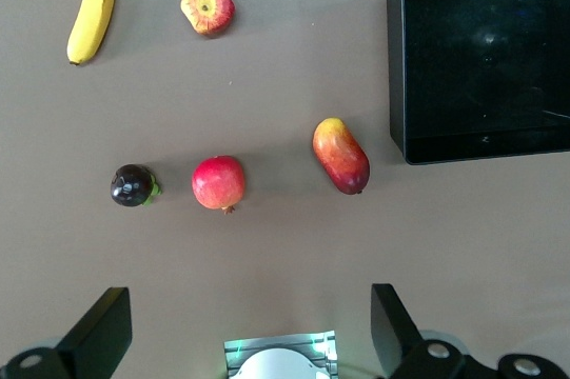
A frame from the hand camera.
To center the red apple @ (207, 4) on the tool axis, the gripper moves 83 mm to the left and 204 mm up.
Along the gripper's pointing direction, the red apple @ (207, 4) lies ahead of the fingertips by 377 mm.
